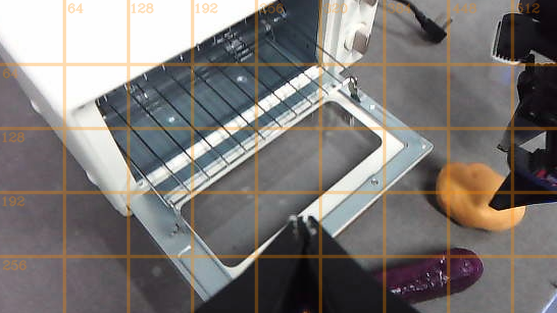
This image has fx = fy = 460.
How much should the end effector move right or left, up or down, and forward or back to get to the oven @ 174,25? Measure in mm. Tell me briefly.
Approximately 105 millimetres to the left, 24 millimetres up and 280 millimetres forward.
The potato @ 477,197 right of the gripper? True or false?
True.
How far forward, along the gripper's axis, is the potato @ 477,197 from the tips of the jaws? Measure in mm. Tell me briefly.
I'd say 317 millimetres.
